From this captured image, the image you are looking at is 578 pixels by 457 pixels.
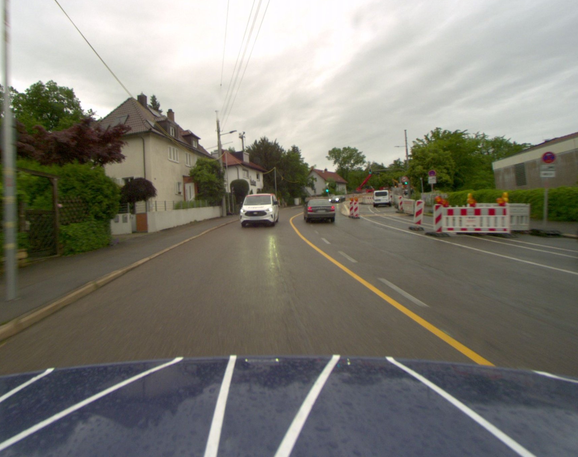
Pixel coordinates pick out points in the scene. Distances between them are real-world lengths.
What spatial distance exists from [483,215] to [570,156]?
21.2 meters

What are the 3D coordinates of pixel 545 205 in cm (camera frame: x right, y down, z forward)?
(1068, -109, 1535)

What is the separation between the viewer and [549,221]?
15167 mm

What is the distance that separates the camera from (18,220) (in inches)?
304

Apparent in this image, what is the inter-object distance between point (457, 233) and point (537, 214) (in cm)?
617

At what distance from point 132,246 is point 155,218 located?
4.44 meters

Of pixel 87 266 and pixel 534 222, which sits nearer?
pixel 87 266

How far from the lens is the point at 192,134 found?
97.0 feet

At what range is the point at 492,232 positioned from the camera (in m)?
12.2

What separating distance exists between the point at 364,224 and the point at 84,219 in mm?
14157

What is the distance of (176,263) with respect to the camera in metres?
8.22

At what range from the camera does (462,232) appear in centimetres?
1236

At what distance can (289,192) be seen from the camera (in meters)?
51.7

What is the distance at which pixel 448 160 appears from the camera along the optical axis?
48.0 m

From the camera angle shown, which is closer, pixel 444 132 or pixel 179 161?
pixel 179 161

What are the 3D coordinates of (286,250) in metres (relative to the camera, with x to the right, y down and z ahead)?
(-0.19, 0.68, 9.89)

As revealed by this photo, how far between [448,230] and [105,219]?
41.2 ft

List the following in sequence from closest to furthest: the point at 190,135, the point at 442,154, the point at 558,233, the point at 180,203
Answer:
the point at 558,233 < the point at 180,203 < the point at 190,135 < the point at 442,154

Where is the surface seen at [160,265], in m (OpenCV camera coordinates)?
(-3.54, 1.00, 7.90)

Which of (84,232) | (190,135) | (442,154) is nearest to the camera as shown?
(84,232)

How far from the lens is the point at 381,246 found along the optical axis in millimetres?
10728

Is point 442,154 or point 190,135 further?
point 442,154

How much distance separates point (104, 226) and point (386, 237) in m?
10.7
